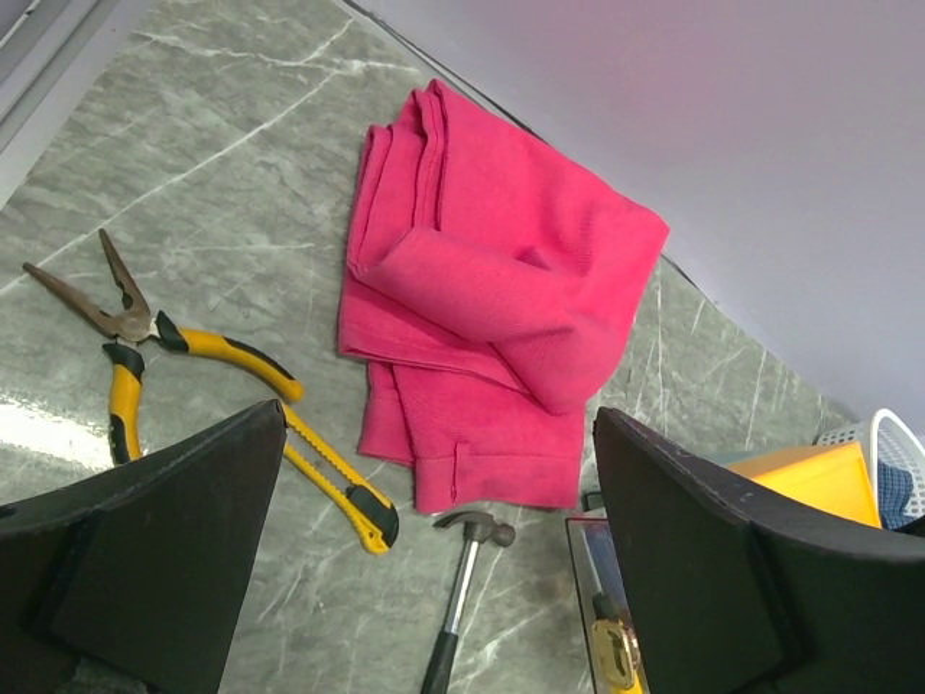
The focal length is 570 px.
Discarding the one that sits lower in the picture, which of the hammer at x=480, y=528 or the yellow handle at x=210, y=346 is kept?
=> the yellow handle
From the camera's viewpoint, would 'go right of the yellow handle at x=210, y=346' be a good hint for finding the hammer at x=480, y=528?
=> yes
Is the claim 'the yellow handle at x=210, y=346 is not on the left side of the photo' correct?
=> no
